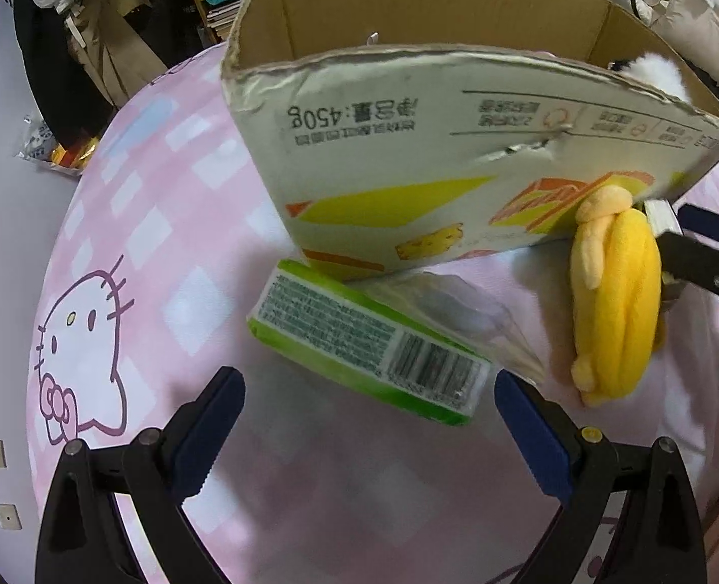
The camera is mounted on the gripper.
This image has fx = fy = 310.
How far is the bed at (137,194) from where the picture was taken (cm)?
Approximately 18.6 cm.
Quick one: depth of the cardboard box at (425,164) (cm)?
I'd say 7.2 cm.
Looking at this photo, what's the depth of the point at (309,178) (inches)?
About 2.8 in.
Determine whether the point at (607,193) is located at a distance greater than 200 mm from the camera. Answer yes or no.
No
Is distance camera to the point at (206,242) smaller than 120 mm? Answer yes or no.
No
